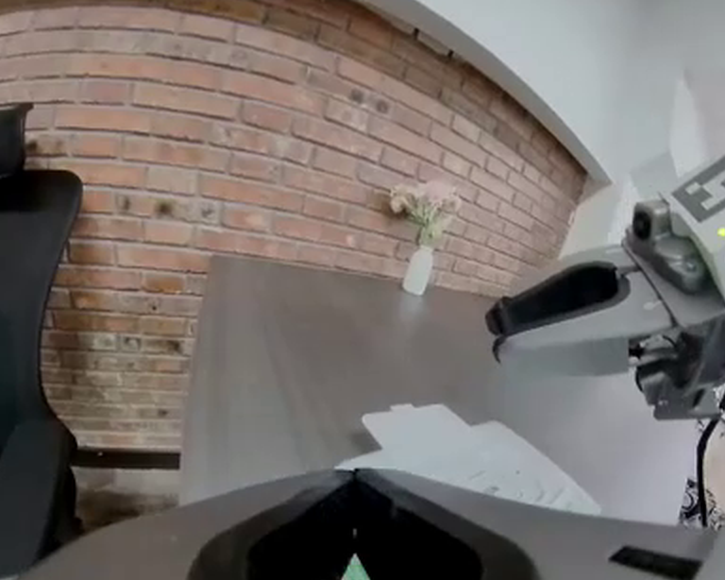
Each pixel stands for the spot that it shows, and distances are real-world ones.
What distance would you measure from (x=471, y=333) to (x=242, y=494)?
0.574 m

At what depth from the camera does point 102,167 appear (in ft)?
1.562

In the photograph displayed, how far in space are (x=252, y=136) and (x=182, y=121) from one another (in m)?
0.160

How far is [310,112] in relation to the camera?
2.080 feet

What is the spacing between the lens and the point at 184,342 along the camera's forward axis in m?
0.681

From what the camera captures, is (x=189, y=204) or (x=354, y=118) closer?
(x=189, y=204)

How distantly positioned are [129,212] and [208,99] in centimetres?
30.9

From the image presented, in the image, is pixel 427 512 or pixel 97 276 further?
pixel 97 276

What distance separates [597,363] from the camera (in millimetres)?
127

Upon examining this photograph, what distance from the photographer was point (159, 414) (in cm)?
70.7

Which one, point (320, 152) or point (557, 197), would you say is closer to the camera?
point (320, 152)

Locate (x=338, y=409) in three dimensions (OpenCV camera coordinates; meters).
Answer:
(-0.022, 0.110, 0.247)

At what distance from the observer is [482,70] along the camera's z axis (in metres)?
0.714

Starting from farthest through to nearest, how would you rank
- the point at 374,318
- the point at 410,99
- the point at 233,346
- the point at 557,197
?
the point at 557,197
the point at 410,99
the point at 374,318
the point at 233,346

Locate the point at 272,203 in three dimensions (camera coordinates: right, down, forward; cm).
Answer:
(-21.7, -21.5, 67.1)

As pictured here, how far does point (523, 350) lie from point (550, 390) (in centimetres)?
35.3

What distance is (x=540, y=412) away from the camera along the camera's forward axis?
12.86 inches

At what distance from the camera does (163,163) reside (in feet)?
1.760

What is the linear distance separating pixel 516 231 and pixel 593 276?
1.016m

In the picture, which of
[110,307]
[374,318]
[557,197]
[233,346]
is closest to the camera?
[233,346]

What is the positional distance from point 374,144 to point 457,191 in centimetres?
31.8

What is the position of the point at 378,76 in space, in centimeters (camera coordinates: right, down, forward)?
(4.5, -55.7, 66.3)

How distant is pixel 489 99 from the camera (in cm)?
81.0
